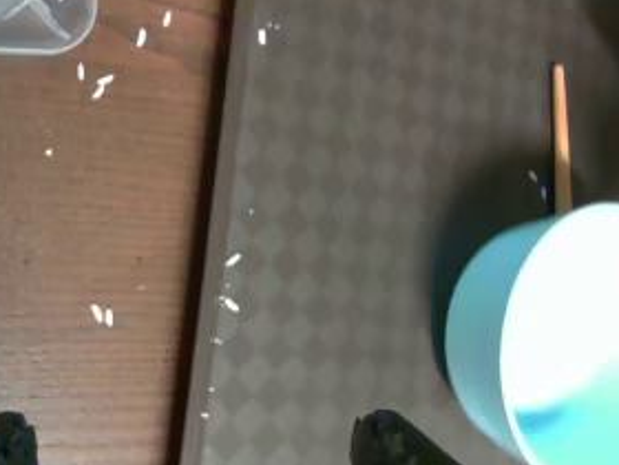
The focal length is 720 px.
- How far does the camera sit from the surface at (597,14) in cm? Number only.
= 39.6
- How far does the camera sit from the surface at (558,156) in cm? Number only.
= 37.9
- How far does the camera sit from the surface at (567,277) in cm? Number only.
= 36.8
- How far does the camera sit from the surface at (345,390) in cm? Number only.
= 31.3
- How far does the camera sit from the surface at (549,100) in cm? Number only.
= 37.7
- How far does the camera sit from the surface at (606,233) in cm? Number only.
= 34.2
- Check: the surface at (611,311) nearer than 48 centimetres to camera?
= yes
